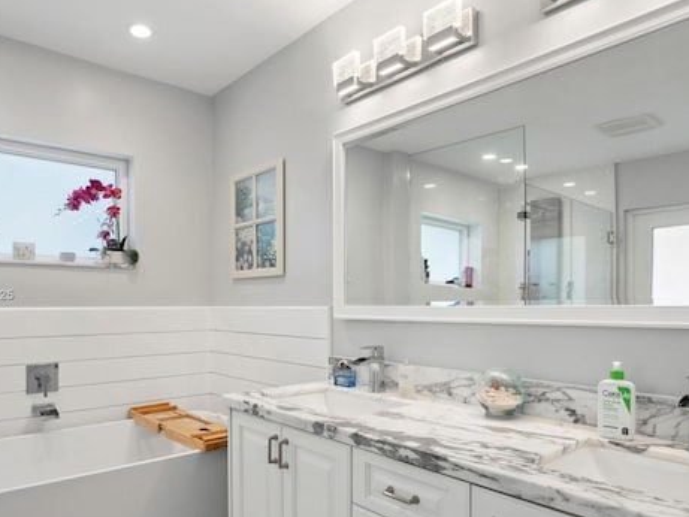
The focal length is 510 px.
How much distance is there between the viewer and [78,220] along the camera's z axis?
2.85 meters

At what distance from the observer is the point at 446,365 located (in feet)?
6.17

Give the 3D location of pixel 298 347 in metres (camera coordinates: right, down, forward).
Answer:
(-0.23, 0.44, 2.44)

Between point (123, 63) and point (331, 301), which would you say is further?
point (123, 63)

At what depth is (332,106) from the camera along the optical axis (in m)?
2.38

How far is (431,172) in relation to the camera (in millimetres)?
1977

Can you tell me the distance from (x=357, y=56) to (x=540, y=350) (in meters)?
1.39

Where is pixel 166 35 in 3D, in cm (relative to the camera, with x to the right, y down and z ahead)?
(-89, -110, 253)

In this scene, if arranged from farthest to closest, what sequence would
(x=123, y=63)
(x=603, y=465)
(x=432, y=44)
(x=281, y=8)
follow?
(x=123, y=63) > (x=281, y=8) > (x=432, y=44) > (x=603, y=465)

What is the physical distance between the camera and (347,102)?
225 centimetres

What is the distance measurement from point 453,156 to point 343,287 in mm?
722

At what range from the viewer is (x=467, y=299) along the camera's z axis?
1.81 m

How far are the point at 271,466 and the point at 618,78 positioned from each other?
1590 mm

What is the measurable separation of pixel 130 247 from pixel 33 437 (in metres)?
1.14

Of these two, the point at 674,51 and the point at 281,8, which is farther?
the point at 281,8

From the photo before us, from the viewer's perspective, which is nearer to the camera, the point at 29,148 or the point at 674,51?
the point at 674,51

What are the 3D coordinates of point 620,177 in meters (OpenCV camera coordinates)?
(0.74, -0.21, 1.46)

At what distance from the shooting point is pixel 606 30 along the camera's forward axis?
1.50 metres

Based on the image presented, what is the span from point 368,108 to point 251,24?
2.58 ft

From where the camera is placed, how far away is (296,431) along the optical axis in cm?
160

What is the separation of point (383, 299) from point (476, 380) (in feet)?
1.65

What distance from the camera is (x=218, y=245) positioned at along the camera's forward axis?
3.12 meters

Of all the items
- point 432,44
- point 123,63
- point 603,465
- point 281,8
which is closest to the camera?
point 603,465
